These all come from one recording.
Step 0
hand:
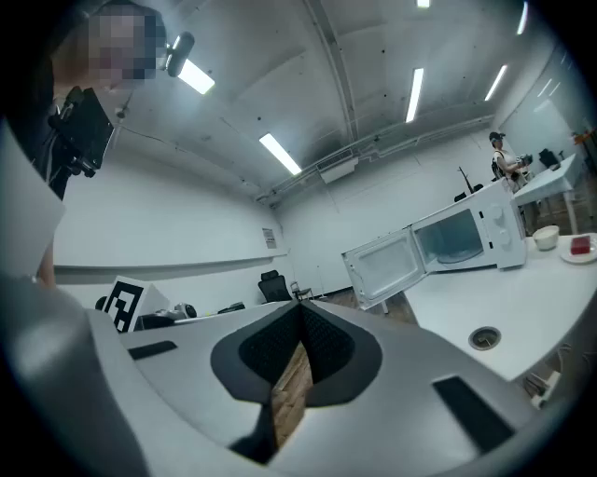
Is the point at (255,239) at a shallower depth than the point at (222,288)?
No.
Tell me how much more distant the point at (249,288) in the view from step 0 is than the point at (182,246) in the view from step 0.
2.6 feet.
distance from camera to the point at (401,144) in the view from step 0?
8.2 feet.
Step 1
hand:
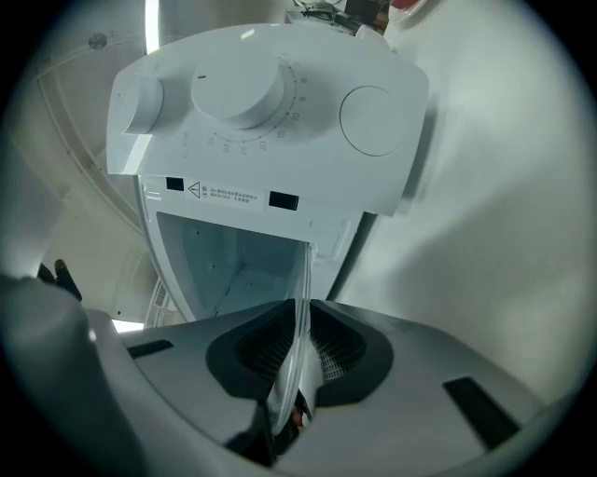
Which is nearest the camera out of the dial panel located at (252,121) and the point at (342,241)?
The dial panel located at (252,121).
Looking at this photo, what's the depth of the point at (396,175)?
0.2 feet.
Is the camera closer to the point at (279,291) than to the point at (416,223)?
No.
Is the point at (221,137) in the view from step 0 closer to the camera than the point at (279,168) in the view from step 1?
No.
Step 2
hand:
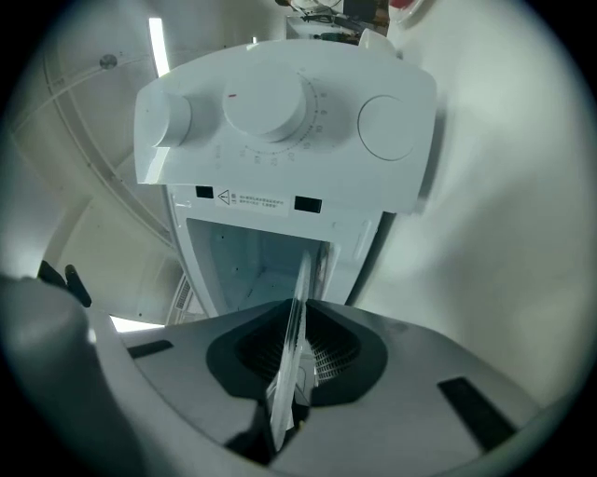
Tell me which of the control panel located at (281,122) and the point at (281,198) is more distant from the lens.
The point at (281,198).
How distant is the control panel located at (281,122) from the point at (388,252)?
0.4 feet.
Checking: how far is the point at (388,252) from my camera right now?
0.4 feet.
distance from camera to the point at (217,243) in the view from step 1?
1.0 feet.
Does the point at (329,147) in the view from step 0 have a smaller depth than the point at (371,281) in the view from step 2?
No.
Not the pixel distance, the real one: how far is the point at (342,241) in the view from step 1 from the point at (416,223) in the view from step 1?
0.2 feet.
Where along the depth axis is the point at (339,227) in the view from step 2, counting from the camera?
0.4 feet.
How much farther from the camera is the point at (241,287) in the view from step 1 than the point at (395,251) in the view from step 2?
0.9 feet.
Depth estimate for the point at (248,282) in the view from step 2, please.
1.2 feet.
